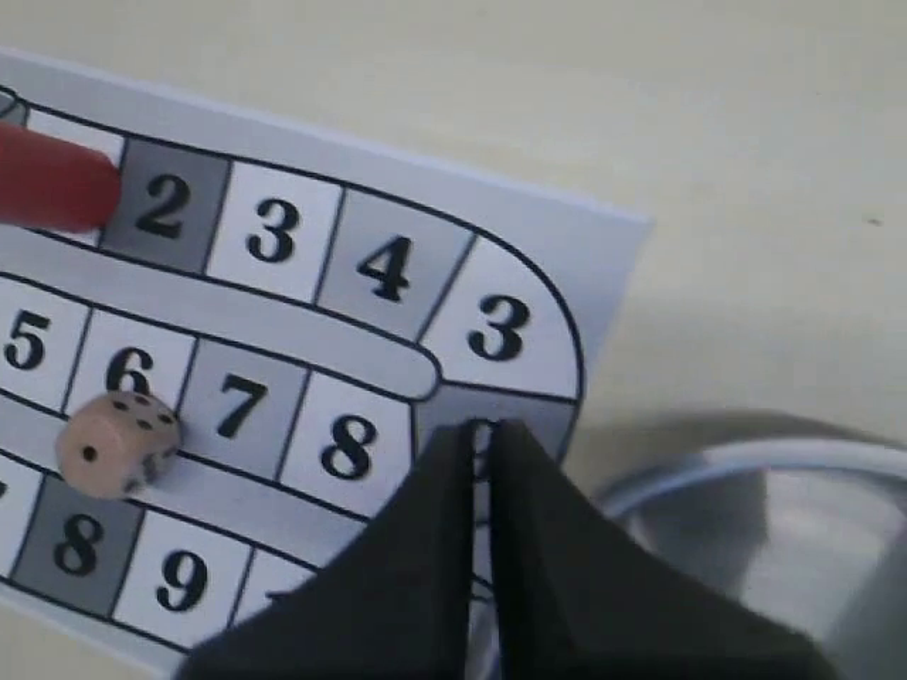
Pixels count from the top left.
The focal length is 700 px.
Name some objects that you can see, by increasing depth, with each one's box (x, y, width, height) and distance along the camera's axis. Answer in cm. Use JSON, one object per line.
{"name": "metal bowl", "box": [601, 438, 306, 242], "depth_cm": 21.2}
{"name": "wooden die", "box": [57, 392, 124, 107], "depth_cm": 23.3}
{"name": "red cylinder", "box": [0, 122, 120, 110], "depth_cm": 23.4}
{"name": "white numbered game board", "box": [0, 51, 648, 623], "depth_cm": 24.8}

